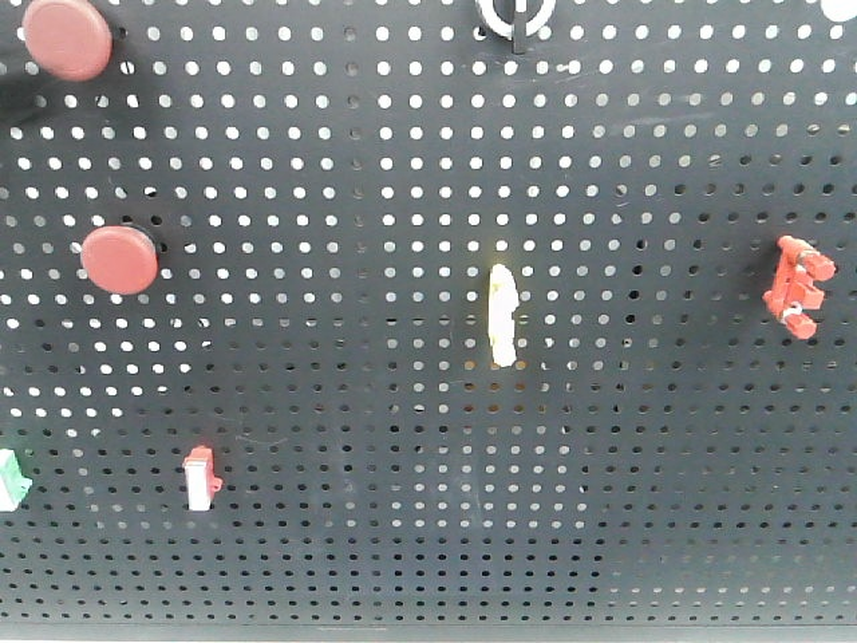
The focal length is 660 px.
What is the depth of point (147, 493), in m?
0.45
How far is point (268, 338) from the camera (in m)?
0.39
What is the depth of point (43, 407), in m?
0.41
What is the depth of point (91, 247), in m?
0.35
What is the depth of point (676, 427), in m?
0.43
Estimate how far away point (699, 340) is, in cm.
40.0
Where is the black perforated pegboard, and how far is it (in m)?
(328, 194), 0.357 m
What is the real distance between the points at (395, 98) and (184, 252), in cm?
14.6
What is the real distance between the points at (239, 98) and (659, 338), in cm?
27.5
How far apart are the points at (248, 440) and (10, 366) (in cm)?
14.9
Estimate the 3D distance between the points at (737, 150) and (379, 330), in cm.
22.0
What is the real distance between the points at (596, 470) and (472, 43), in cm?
27.8
